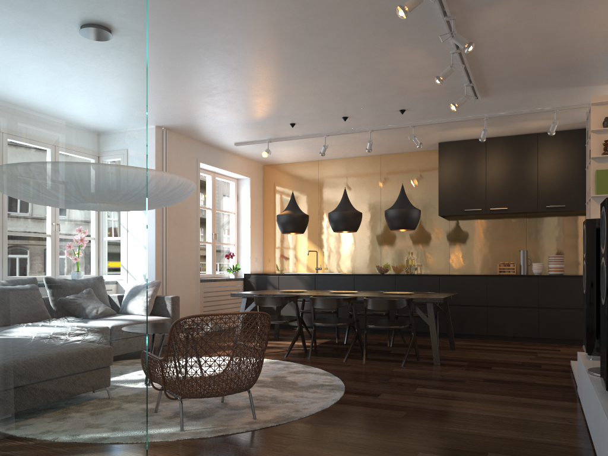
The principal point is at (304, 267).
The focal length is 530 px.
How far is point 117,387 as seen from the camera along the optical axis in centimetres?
240

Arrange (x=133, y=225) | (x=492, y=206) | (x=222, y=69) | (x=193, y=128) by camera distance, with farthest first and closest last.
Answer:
(x=492, y=206) → (x=193, y=128) → (x=222, y=69) → (x=133, y=225)

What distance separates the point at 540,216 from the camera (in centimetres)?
744

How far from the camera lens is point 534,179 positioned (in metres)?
7.03

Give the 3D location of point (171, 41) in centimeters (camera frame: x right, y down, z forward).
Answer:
(-105, -180, 418)

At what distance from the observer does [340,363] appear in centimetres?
538

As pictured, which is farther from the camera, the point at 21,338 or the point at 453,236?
the point at 453,236

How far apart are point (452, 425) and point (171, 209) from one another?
4.89m

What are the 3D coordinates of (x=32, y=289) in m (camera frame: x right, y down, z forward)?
(-1.36, 0.11, 2.63)

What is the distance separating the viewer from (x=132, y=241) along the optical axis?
2.36m

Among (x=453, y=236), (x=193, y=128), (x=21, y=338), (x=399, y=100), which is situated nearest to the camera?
(x=21, y=338)

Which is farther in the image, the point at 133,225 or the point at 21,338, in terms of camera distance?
the point at 21,338

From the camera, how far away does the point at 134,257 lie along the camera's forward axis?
2360mm

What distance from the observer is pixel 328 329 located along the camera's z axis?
804 centimetres

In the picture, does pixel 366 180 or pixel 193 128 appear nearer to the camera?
pixel 193 128

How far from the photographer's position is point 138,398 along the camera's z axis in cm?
235

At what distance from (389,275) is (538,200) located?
2.23 metres

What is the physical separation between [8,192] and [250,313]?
1457mm

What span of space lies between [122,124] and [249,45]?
2.23 m

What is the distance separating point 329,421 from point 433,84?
351 centimetres

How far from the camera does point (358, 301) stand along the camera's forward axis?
25.6ft

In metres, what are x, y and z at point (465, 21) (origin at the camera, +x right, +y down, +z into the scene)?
(1.19, -1.80, 3.85)

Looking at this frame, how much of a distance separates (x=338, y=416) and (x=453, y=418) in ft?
2.46
